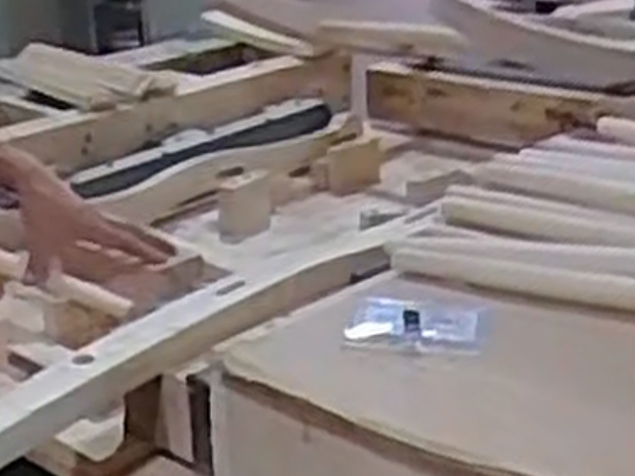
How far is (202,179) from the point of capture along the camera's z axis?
5.101 ft

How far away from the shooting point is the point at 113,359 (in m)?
0.99

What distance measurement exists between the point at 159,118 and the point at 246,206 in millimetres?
189

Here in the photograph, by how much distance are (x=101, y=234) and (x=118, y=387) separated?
32.1 centimetres

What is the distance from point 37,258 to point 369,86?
593 mm

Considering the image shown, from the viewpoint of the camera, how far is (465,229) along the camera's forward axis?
1010 mm

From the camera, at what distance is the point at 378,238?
3.839ft

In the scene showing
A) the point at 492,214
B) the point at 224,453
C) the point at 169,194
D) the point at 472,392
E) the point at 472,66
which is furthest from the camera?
the point at 472,66

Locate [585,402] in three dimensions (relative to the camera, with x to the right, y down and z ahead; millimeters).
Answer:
(165, 103, 811)

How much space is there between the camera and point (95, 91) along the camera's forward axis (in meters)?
1.66

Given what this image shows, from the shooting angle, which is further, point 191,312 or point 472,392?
point 191,312

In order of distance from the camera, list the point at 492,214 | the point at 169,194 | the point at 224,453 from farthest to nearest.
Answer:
the point at 169,194 → the point at 492,214 → the point at 224,453

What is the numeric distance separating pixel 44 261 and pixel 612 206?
1.958 feet

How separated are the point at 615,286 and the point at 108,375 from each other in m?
0.38

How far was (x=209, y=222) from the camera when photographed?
151.6 cm

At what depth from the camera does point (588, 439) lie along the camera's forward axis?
0.77m

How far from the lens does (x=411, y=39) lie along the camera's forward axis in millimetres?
1651

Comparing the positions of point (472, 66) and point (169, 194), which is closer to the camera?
point (169, 194)

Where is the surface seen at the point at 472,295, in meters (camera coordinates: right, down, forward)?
(0.111, 0.042, 0.946)

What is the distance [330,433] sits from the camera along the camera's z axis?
832 millimetres

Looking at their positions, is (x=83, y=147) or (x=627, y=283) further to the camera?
(x=83, y=147)

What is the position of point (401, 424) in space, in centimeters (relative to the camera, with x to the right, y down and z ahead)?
(5.2, 11.7, 80.5)

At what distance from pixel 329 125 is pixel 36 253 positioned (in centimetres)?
51.3
